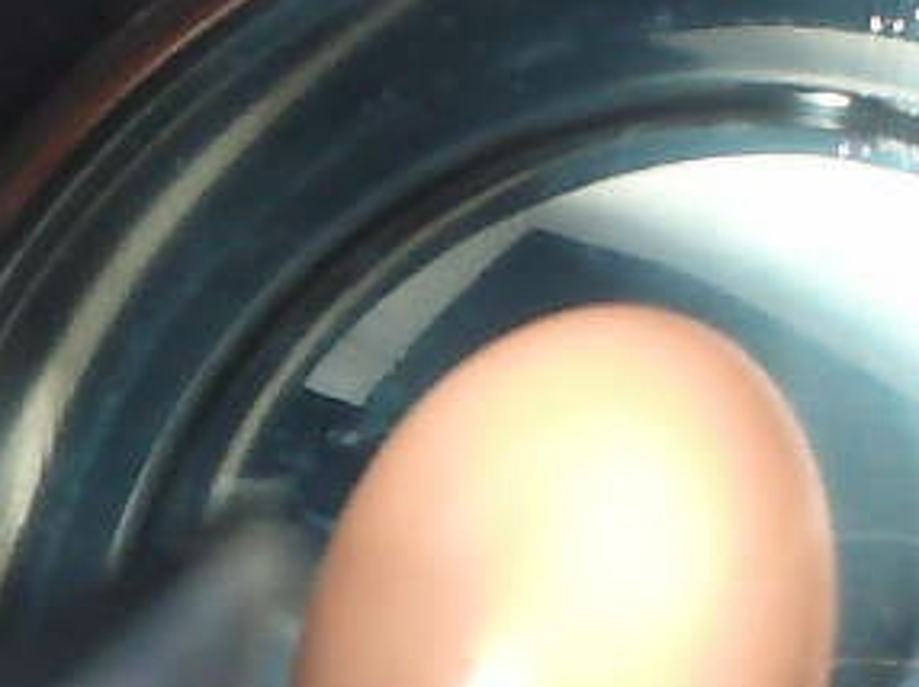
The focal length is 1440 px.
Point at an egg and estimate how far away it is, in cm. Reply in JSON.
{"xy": [560, 646], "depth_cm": 10.1}
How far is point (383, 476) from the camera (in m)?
0.114
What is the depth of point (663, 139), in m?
0.168
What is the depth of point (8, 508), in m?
0.141
